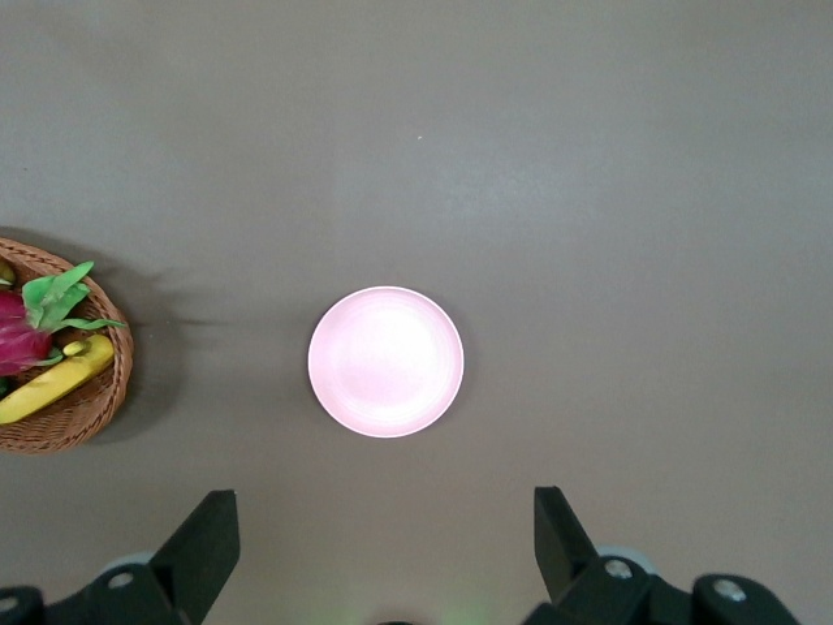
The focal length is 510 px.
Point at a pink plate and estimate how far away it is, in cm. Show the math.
Position in the image: (385, 348)
Edges: (309, 361), (462, 361)
Span in pixels = 462 - 309 = 153 px
True span ~ 19.5 cm
Distance = focal length * true span / span in pixels = 510 * 19.5 / 153 = 65.0 cm
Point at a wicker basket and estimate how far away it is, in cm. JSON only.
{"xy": [65, 423], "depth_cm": 61.6}
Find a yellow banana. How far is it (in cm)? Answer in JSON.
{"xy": [91, 354], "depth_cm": 56.9}
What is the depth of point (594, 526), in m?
0.704
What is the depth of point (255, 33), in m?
0.599
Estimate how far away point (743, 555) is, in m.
0.718
